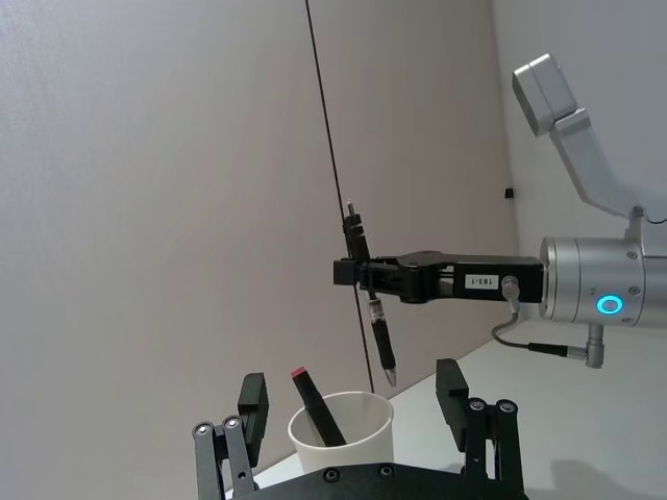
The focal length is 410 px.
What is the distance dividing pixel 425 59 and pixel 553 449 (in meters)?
0.572

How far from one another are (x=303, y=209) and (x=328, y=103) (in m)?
0.149

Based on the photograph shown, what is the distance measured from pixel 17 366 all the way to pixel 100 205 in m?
0.152

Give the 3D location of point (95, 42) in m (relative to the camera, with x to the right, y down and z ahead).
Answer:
(-0.227, -0.191, 0.384)

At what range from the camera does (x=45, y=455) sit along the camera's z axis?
0.350 metres

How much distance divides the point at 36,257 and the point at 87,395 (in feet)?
0.430

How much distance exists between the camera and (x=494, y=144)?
0.771 metres

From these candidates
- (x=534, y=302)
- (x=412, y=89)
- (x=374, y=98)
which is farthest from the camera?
(x=412, y=89)

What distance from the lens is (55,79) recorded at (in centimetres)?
36.5

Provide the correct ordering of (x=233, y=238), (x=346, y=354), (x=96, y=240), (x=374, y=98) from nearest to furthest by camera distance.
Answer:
(x=96, y=240) < (x=233, y=238) < (x=346, y=354) < (x=374, y=98)

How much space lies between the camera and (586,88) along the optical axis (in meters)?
0.643

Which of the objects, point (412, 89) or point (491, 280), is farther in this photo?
point (412, 89)

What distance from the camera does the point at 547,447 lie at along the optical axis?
0.440 meters

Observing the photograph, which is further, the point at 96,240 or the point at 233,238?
the point at 233,238

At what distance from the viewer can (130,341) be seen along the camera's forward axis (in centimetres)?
39.4

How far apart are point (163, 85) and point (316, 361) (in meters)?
0.363

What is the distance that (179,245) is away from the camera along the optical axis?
0.426 metres

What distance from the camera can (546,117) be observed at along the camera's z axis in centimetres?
26.0

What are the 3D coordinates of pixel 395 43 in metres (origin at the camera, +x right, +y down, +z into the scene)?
(0.092, -0.306, 0.621)

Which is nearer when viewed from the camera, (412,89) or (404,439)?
(404,439)

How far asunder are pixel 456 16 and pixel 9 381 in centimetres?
79.8

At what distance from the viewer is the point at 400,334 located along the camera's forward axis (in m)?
0.614

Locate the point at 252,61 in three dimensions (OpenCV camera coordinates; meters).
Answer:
(-0.097, -0.214, 0.480)
